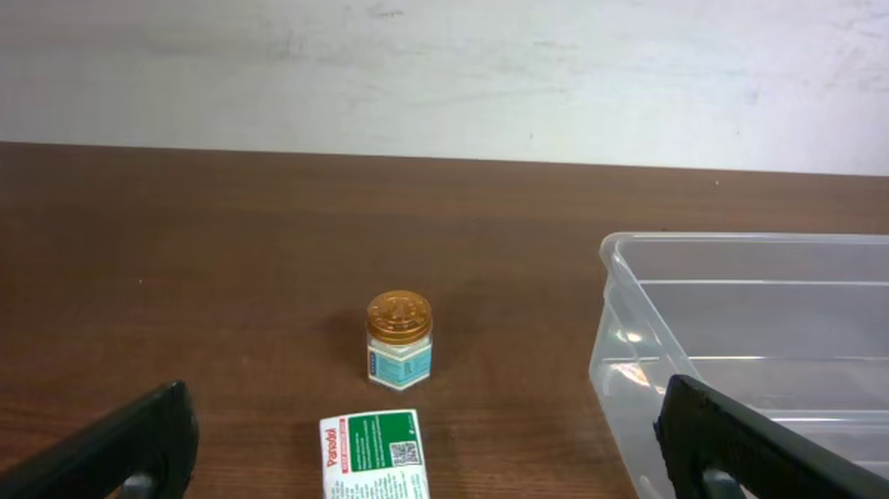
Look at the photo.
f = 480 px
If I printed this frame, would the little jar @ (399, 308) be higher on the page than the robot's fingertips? yes
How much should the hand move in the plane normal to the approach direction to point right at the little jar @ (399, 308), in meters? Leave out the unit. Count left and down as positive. 0.020, 0.096
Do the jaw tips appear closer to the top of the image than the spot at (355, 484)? yes
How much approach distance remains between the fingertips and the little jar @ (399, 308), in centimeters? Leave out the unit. 17.1
